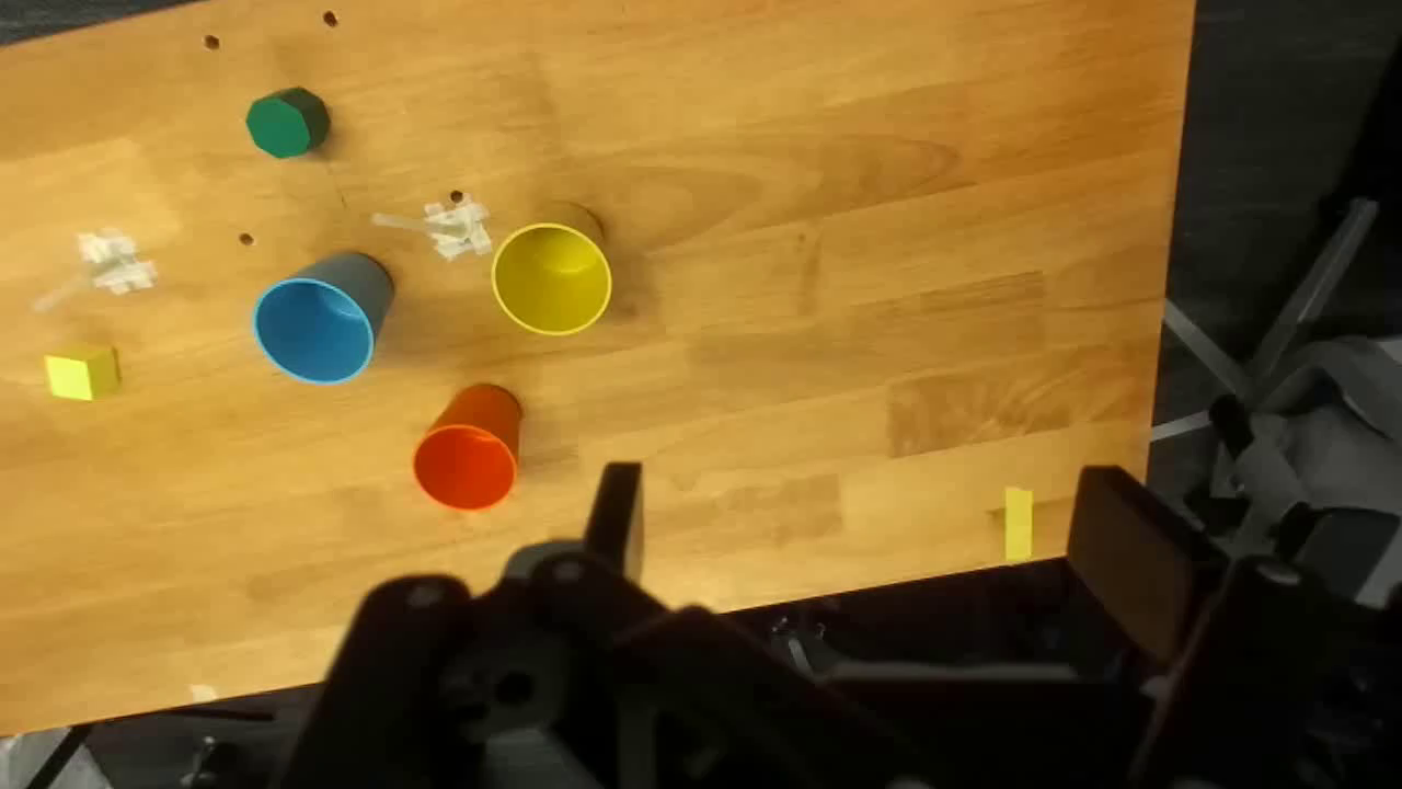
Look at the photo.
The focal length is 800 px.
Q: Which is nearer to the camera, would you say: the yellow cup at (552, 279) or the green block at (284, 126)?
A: green block
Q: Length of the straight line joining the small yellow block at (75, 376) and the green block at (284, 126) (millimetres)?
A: 276
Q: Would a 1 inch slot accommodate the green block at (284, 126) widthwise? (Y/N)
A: N
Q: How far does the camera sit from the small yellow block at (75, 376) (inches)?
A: 23.9
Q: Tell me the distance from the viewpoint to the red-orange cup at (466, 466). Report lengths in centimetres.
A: 63.1
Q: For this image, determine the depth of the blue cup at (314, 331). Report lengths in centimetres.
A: 59.0
